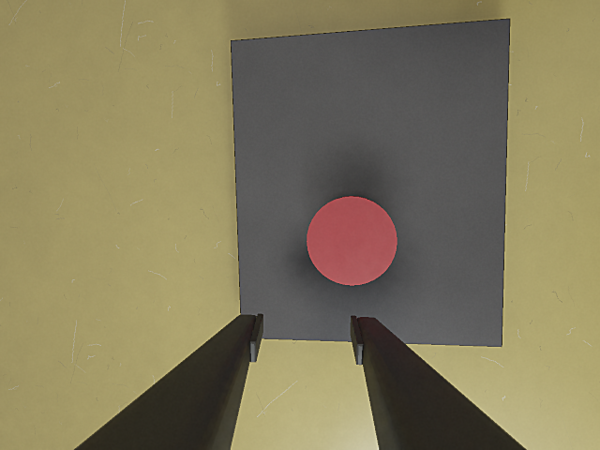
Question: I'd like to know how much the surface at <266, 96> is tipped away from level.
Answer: About 0 degrees

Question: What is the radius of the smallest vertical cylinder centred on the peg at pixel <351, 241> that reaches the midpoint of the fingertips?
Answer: About 0.03 meters

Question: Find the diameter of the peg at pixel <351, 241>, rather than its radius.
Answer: About 0.04 meters

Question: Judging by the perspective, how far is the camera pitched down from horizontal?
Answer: About 80 degrees

